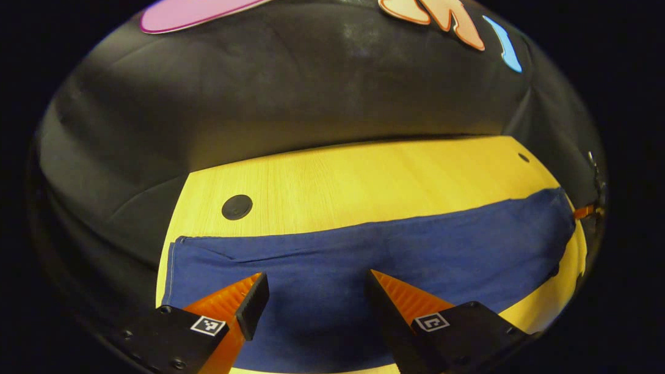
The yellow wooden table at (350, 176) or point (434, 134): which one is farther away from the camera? Point (434, 134)
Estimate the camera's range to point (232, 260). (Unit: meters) 0.215m
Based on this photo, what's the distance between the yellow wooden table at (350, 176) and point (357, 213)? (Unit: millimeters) 87mm
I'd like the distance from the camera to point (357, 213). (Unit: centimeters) 28.2cm
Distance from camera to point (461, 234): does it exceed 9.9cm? Yes
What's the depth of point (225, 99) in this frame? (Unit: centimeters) 24.0cm
